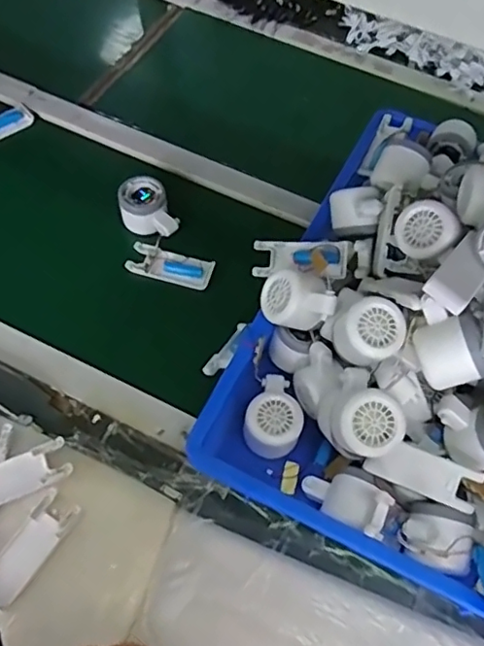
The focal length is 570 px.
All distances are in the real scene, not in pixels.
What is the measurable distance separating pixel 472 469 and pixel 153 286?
0.487m

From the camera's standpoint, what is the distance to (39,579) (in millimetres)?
532

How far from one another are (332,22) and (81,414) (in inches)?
31.06

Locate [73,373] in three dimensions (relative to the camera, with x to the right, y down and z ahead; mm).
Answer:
(-187, 56, 645)

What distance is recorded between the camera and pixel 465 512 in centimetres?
50.7

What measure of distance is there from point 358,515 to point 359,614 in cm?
9.5

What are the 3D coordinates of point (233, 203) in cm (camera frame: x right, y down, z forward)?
(-1.2, -18.2, 86.6)

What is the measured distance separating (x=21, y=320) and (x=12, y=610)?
390 mm

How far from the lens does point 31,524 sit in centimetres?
55.0

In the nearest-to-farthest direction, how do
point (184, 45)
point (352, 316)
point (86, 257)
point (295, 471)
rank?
point (352, 316) < point (295, 471) < point (86, 257) < point (184, 45)

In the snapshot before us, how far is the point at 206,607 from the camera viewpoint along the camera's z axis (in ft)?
1.760

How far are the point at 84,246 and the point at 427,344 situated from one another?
1.714 ft

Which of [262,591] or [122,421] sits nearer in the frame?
[262,591]

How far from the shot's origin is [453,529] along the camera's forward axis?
504 mm

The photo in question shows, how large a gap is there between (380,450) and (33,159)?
64.0 cm

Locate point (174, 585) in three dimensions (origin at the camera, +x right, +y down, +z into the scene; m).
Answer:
(-0.063, 0.244, 0.538)

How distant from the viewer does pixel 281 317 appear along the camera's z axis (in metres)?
0.567

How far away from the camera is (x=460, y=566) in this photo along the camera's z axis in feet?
1.636

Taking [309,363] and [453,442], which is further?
[309,363]

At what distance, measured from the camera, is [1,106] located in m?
0.829

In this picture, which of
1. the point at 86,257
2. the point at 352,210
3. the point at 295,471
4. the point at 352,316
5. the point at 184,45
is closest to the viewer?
the point at 352,316

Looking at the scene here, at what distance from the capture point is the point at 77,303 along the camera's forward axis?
2.646 ft
